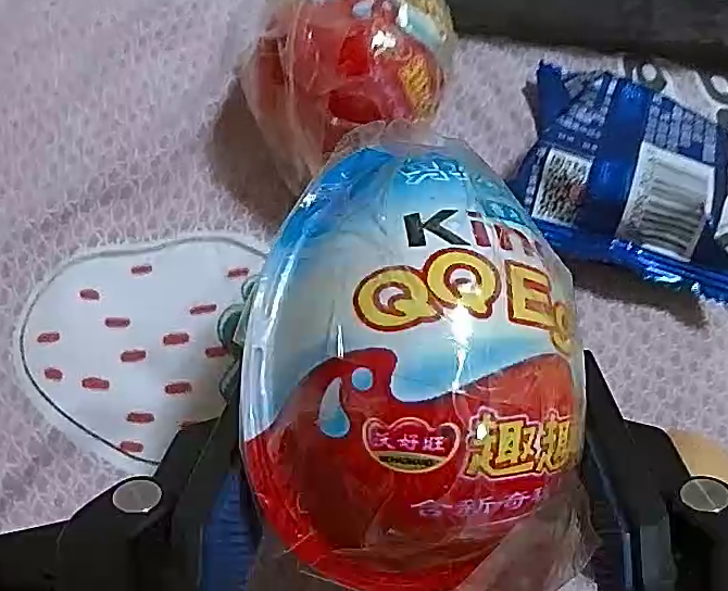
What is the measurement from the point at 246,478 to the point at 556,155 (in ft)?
0.368

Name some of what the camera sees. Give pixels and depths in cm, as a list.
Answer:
- shiny blue foil snack packet (628, 193): 15.5 cm

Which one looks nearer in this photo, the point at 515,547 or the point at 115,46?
the point at 515,547

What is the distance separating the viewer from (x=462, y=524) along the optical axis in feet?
0.265

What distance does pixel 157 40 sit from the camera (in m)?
0.188

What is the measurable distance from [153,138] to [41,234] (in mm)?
40

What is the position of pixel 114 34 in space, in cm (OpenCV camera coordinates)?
(-7.9, -7.8, 18.7)

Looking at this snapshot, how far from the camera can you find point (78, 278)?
0.502 feet

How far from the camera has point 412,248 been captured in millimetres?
87

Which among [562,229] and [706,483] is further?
[562,229]

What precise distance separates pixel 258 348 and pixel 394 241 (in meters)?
0.024

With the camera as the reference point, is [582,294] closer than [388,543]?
No

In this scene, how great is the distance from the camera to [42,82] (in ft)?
0.579

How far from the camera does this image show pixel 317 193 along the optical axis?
3.92 inches

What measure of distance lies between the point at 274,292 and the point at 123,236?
0.083 m

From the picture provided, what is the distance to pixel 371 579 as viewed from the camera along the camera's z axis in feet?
0.283

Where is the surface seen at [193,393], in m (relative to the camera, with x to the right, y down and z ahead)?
(-0.038, 0.022, 0.146)

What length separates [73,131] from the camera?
6.72 inches
